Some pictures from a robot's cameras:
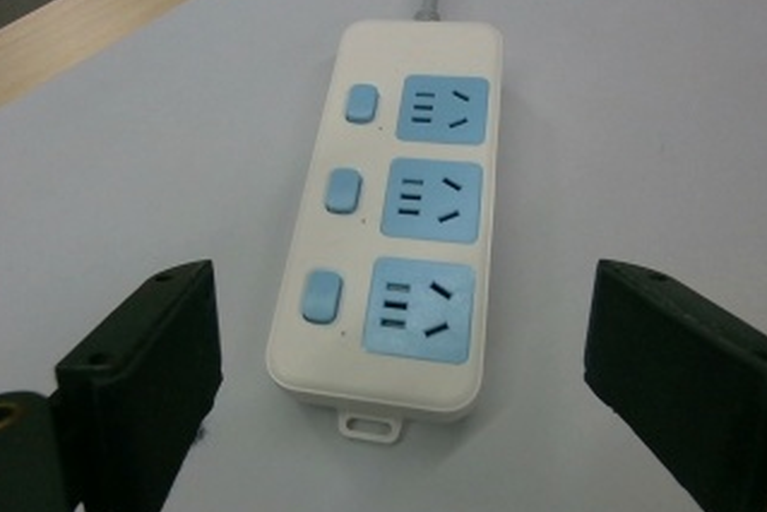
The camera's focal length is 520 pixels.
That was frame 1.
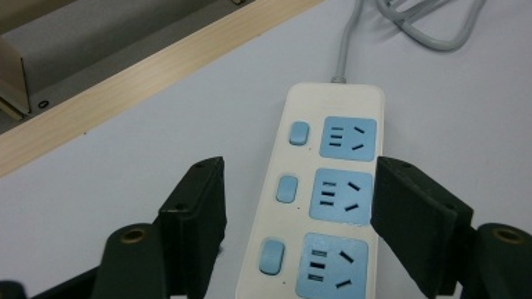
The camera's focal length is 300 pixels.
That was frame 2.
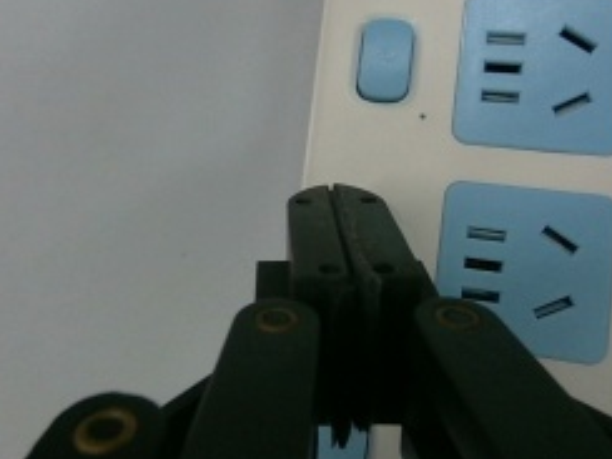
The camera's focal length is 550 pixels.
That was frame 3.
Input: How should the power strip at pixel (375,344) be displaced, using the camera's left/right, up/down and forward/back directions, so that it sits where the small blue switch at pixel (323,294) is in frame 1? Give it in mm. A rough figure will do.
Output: Left 18 millimeters, up 16 millimeters, forward 7 millimeters.
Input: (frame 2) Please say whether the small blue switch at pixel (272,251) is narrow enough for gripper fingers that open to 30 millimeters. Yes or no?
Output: Yes.
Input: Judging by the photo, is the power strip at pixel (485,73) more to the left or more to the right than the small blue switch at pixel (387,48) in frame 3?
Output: Right.
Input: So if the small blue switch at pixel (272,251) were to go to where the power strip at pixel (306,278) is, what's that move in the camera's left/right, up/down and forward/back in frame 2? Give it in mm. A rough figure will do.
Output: Right 18 millimeters, down 12 millimeters, back 8 millimeters.
